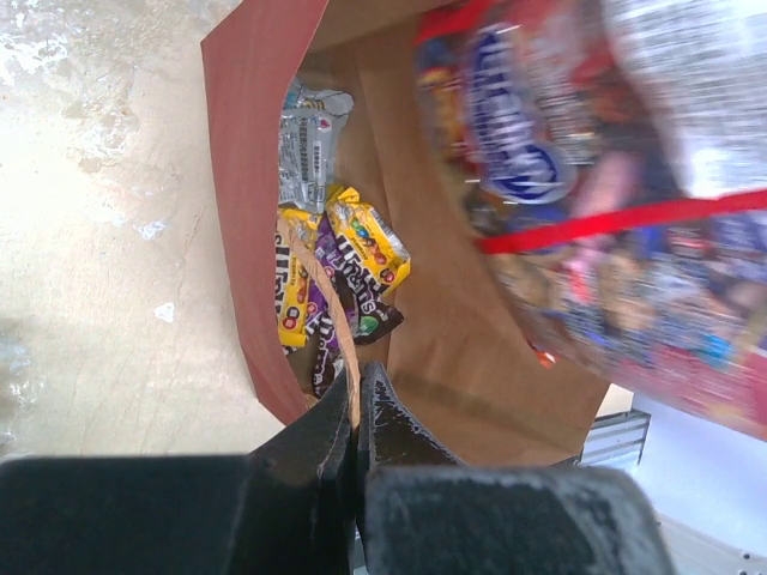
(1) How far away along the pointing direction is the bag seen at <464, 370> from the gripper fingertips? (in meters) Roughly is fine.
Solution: roughly 0.14m
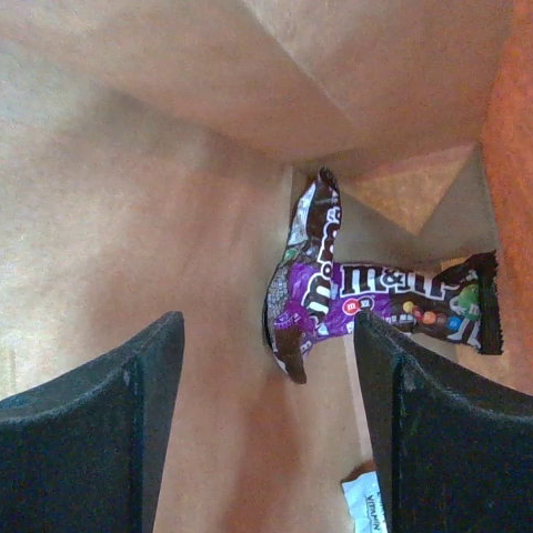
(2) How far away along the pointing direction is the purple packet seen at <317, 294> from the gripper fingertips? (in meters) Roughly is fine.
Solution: roughly 0.06m
